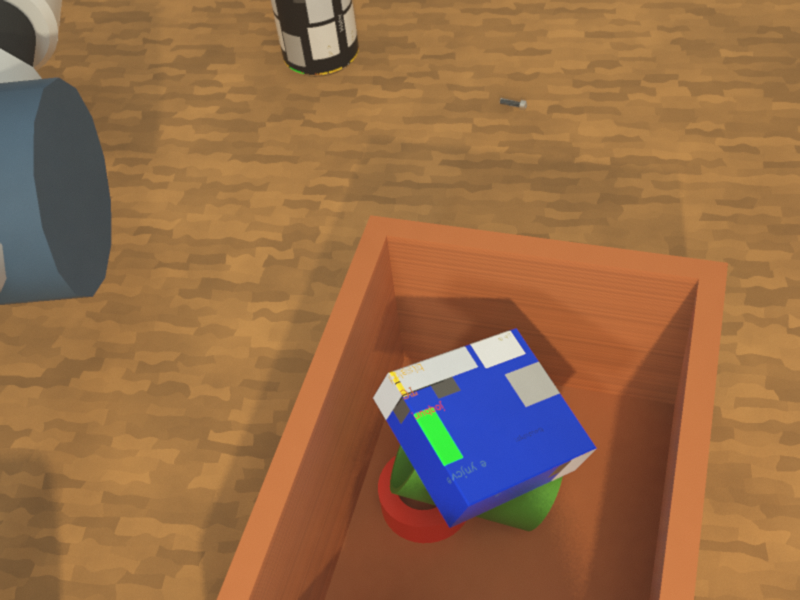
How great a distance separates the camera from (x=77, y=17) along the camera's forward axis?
0.983 m

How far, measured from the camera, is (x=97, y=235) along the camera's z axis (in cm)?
52.0

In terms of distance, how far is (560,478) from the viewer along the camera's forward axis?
562 millimetres

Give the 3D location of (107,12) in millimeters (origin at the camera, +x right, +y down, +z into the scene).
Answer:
(-273, -268, 984)

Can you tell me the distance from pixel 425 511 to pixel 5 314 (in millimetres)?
350

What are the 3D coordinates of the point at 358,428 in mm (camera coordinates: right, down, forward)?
(-24, 73, 600)

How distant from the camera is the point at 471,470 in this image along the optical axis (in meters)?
0.498

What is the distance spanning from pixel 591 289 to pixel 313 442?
180mm

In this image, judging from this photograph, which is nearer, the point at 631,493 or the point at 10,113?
the point at 10,113

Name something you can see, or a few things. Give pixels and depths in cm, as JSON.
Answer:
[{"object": "box", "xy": [482, 425], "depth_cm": 51.5}]

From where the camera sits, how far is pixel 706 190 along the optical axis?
2.512 ft

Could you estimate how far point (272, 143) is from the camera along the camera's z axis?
0.842 m

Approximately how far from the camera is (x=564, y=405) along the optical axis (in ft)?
1.768

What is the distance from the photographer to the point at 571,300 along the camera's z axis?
59.8cm

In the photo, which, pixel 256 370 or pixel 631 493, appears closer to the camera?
pixel 631 493

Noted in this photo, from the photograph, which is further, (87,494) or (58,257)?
(87,494)

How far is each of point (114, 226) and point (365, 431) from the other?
11.69 inches

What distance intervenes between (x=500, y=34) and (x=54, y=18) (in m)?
0.430
